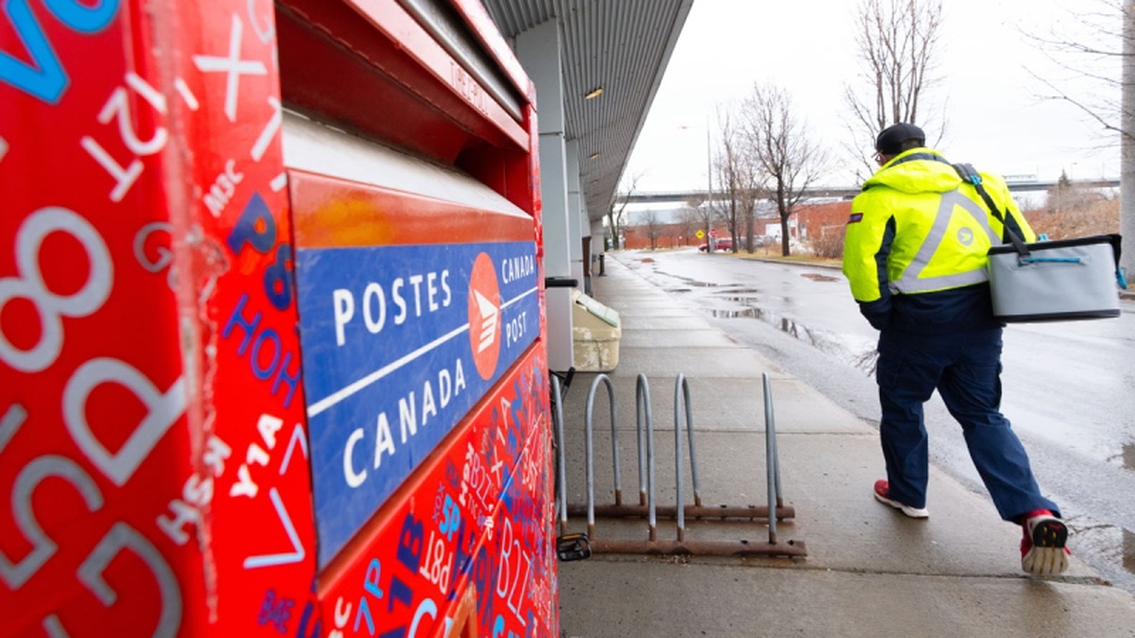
max dimension of the grey mail bag: 2.6 feet
true length of the postal worker: 6.1 feet
the grey mail bag seen at (x=1052, y=274) ↔ the postal worker seen at (x=941, y=332) distance: 1.4 feet
